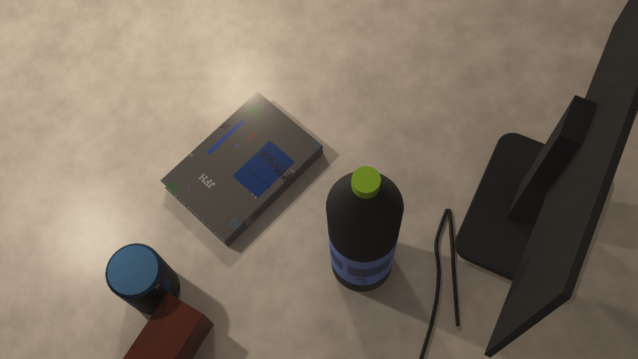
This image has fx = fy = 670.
1. Estimate depth: the can at 141,277.
Looking through the camera, the can at 141,277 is about 868 millimetres away.
2. Need to know if the book at 242,168 is further from the camera than the monitor at 569,199.
yep
3. What depth does the camera see the point at 239,177 at?
The point at 239,177 is at a depth of 1005 millimetres.
4. Give the 3D distance separating the can at 141,277 and the monitor at 569,199.
The Euclidean distance from the can at 141,277 to the monitor at 569,199 measures 529 millimetres.
5. How far is the point at 231,189 from me, looking through this camera?
In this image, the depth of the point at 231,189 is roughly 999 millimetres.
6. Find the distance between the point at 523,8 and the camera.
From the viewpoint of this photo, the point at 523,8 is 1133 millimetres away.
7. What is the distance between the point at 523,8 and the book at 242,168, measured point to point?
The vector from the point at 523,8 to the book at 242,168 has a length of 546 millimetres.
